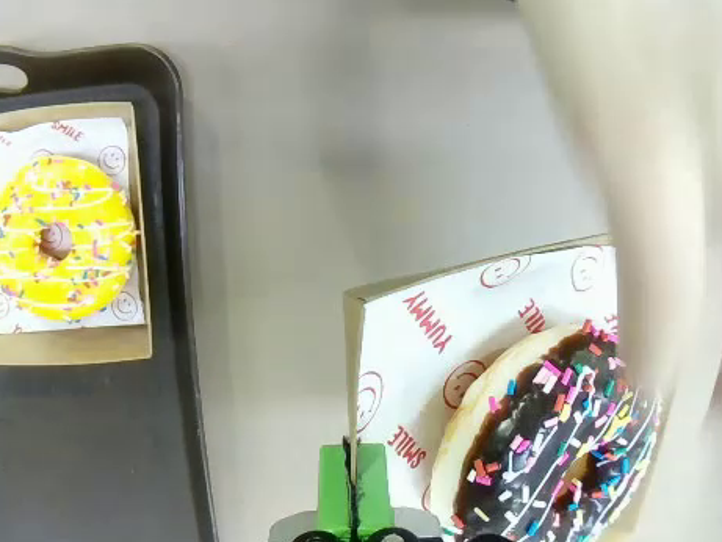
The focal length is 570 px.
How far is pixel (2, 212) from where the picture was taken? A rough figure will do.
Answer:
Around 276 millimetres.
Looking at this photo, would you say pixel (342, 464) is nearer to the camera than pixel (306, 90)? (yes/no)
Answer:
Yes.
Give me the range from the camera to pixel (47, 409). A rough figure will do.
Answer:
Around 339 millimetres.
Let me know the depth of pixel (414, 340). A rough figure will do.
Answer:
Around 164 millimetres.
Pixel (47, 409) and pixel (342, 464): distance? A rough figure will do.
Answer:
Around 290 millimetres.
